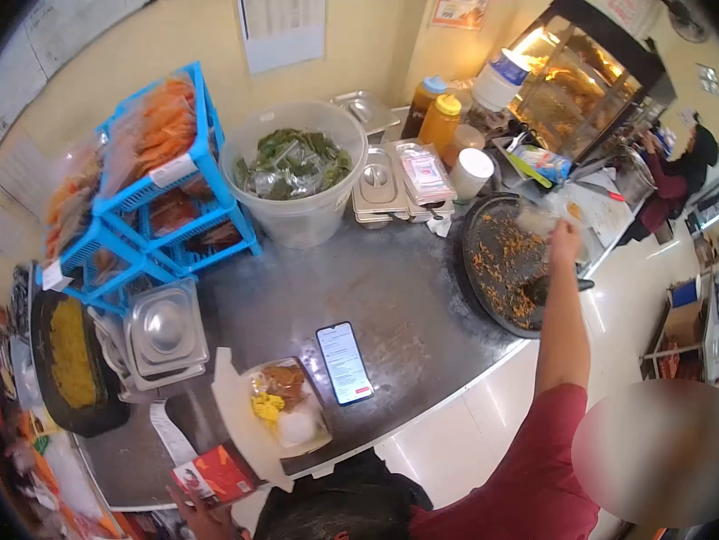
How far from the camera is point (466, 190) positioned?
615mm

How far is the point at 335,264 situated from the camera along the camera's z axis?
0.619 m

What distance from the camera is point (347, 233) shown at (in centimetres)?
65.0

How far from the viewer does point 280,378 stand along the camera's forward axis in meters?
0.498

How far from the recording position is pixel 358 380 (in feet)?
1.738

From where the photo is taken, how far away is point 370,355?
1.825 feet

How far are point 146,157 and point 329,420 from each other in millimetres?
551

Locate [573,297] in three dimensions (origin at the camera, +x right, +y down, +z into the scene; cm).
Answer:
(35.1, 4.5, 35.4)

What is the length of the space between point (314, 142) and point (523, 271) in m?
0.576

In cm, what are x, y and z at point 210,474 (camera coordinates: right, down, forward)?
(-29.8, 40.0, 37.2)

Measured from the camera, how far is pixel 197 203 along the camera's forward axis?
0.455 m

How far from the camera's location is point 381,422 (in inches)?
20.06

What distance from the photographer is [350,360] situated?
0.545m

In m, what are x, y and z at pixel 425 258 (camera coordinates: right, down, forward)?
(0.157, -0.027, 0.643)
